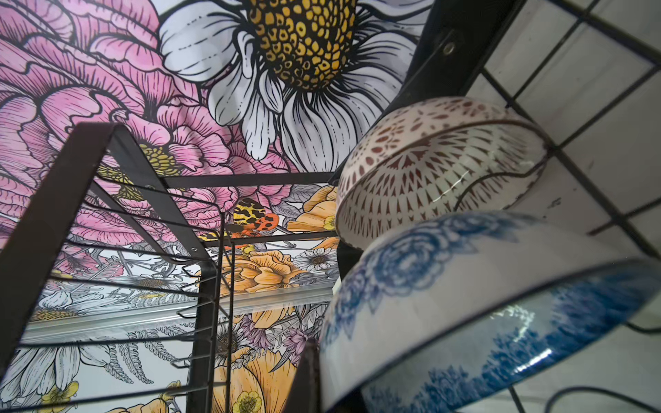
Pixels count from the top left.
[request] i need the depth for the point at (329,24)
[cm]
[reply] I'd say 17.1 cm.
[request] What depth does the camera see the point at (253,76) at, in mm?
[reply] 191 mm.
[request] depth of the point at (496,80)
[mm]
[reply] About 133 mm from the camera.
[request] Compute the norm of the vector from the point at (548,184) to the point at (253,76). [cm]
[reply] It's about 21.2 cm.
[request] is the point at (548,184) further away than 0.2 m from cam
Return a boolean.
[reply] False
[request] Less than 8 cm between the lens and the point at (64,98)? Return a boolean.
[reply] False
